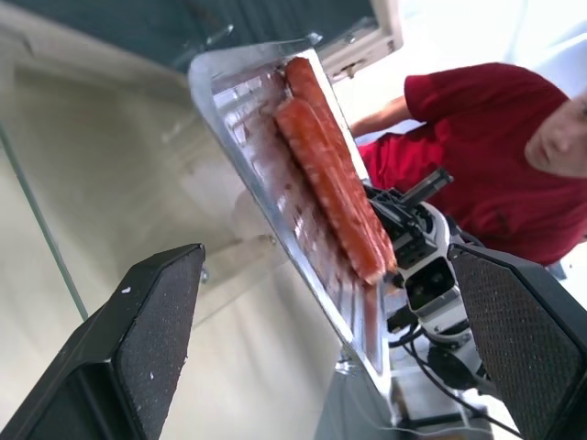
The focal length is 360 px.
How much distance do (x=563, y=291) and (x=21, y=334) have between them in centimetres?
18.1

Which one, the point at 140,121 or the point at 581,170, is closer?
the point at 140,121

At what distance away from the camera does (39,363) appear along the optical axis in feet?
0.477

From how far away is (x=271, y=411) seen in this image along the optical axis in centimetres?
27.6

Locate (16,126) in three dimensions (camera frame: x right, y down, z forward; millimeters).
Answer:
(-130, -45, 167)

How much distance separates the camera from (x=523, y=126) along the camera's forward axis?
84.0 centimetres

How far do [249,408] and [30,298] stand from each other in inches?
6.51

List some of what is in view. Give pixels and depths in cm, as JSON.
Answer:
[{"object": "red shirt", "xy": [477, 155], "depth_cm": 85.4}]

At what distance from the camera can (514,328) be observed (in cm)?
7.4

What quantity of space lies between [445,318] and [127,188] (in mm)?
244

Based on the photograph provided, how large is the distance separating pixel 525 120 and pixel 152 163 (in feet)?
2.927

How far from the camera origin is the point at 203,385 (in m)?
0.223

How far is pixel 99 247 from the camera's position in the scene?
0.189m

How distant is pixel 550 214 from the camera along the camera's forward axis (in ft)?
2.825

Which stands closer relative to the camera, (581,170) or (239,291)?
(239,291)

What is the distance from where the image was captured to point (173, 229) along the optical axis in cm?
25.0

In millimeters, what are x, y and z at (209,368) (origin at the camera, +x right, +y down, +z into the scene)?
(-54, 96, 233)

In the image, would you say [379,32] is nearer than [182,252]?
No
